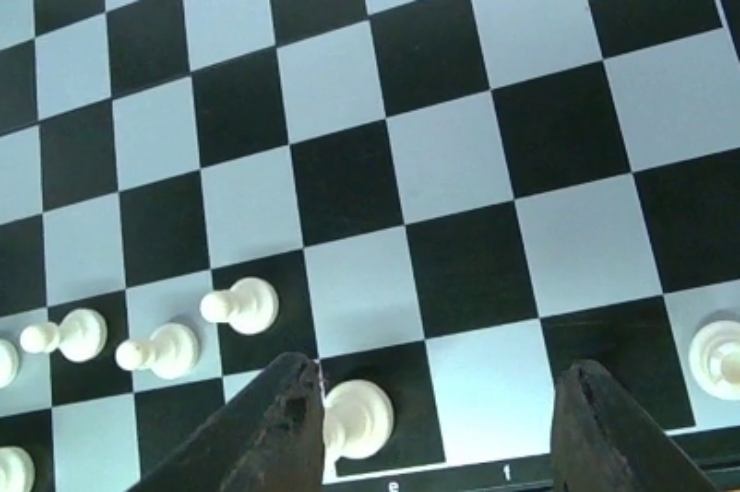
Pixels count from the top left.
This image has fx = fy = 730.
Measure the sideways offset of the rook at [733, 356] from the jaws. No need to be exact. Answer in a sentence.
Centering the tool tip on the rook at [733, 356] calls for a sideways translation of 6 centimeters to the right.
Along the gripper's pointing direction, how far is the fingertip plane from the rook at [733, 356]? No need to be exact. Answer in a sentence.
Counting only the direction the gripper points, the rook at [733, 356] is ahead of the jaw tips by 4 centimeters.
